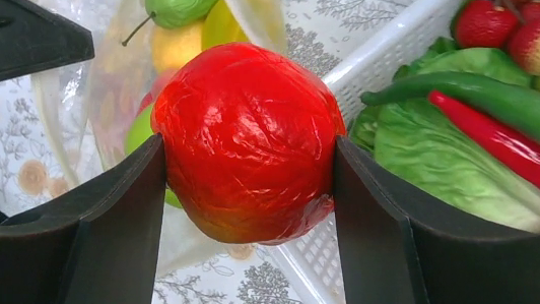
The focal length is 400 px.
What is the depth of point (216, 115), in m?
0.124
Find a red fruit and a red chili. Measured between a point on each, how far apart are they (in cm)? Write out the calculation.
Red fruit: at (250, 125), depth ≈ 12.2 cm
Red chili: at (534, 162), depth ≈ 24.5 cm
Difference in the image plane ≈ 17.8 cm
Depth difference = 24.5 - 12.2 = 12.3 cm
Total distance = sqrt(difference in the image plane^2 + depth difference^2) = sqrt(17.8^2 + 12.3^2) = 21.6 cm
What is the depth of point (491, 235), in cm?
6.2
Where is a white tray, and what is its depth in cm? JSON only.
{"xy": [309, 258], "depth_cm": 30.1}
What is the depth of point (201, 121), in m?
0.124
